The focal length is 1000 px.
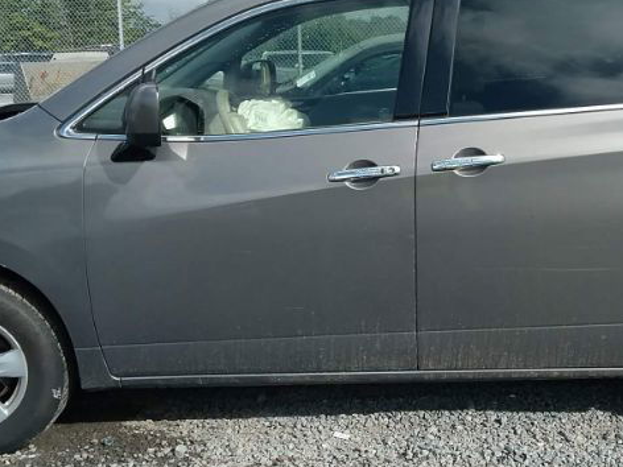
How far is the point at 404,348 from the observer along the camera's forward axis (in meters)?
3.87

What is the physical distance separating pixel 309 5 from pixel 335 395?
1.73 meters

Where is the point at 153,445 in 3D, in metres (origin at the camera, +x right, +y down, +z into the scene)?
(-0.62, 0.85, 4.14)

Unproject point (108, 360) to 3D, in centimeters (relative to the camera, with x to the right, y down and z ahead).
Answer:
(-77, 49, 399)

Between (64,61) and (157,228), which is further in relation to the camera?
(64,61)

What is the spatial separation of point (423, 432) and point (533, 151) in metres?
1.25

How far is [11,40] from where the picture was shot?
52.1 feet

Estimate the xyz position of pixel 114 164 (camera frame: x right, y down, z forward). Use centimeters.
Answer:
(-74, -26, 390)

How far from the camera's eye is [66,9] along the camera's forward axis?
15.2 metres

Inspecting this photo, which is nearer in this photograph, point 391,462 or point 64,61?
point 391,462

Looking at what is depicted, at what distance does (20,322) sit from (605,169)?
7.49 feet

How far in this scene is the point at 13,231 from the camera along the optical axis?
3.92 meters

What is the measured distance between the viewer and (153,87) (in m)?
3.76

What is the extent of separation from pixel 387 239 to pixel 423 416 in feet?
3.00

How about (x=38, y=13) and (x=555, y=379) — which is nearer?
(x=555, y=379)

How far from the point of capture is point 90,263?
3.90 meters

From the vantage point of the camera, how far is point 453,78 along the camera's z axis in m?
3.79

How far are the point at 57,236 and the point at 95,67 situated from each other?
740mm

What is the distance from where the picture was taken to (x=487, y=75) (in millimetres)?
3780

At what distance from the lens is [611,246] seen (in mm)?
3687

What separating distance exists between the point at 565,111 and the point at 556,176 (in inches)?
10.2
